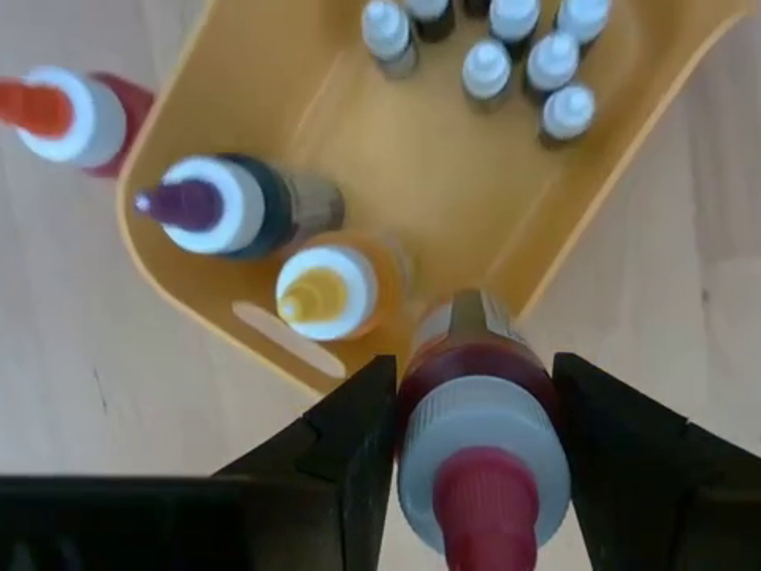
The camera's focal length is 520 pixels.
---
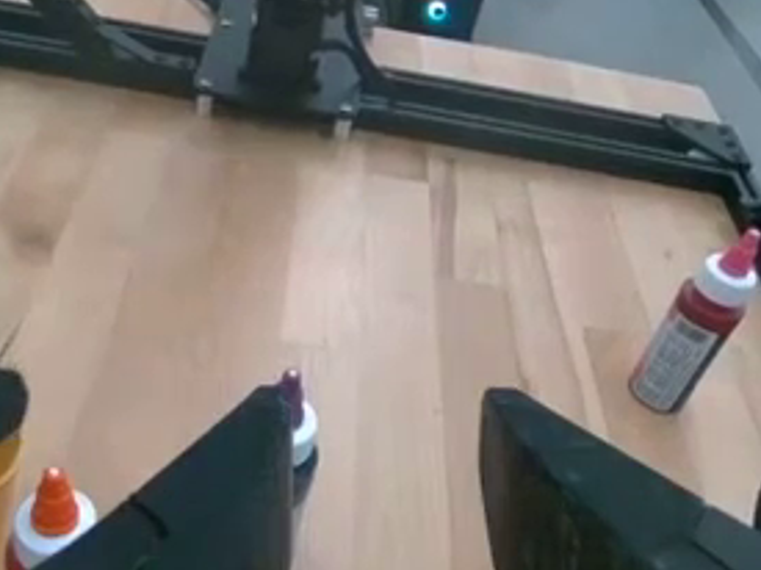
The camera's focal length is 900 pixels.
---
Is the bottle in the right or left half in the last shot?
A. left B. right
B
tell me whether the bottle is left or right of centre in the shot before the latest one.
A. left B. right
A
